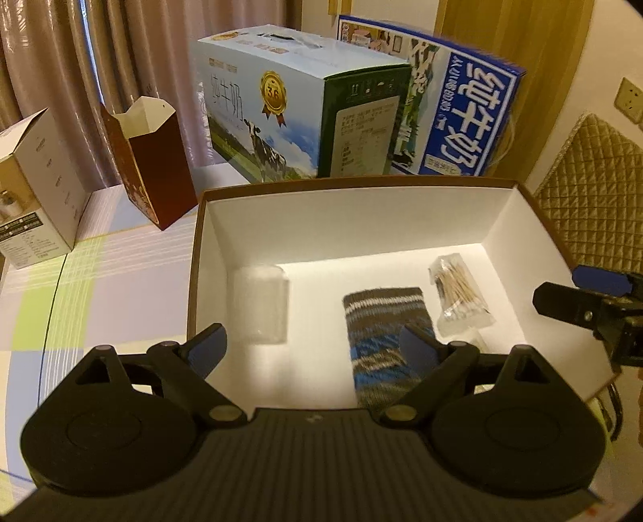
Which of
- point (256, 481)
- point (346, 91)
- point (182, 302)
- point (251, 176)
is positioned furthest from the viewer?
point (251, 176)

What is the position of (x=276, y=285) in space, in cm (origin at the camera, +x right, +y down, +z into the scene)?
(-4.0, 3.2, 32.1)

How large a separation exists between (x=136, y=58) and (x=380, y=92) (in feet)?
3.657

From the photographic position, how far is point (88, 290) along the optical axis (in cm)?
30.0

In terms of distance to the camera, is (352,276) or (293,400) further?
(352,276)

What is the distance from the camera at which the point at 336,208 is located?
280 mm

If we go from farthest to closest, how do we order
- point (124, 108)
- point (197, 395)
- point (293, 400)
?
point (124, 108) → point (293, 400) → point (197, 395)

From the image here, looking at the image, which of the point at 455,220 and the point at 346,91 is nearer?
the point at 346,91

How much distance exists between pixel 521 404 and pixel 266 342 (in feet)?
0.831

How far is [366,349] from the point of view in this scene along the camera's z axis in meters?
0.262

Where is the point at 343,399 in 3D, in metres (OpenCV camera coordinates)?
(0.027, 0.131, 0.252)

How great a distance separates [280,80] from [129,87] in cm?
104.3

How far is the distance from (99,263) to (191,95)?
978 mm

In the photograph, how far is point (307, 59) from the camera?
235 mm

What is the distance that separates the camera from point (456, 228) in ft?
1.096

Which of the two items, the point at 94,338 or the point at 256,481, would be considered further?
the point at 94,338

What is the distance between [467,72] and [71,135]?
137.2cm

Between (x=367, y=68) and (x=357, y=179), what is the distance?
104 millimetres

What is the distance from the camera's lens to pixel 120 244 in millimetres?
347

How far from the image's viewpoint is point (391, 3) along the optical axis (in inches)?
16.31

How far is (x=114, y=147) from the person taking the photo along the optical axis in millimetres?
290

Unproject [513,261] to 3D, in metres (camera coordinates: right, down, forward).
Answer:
(0.245, 0.007, 0.310)

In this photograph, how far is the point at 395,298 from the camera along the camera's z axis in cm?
29.8
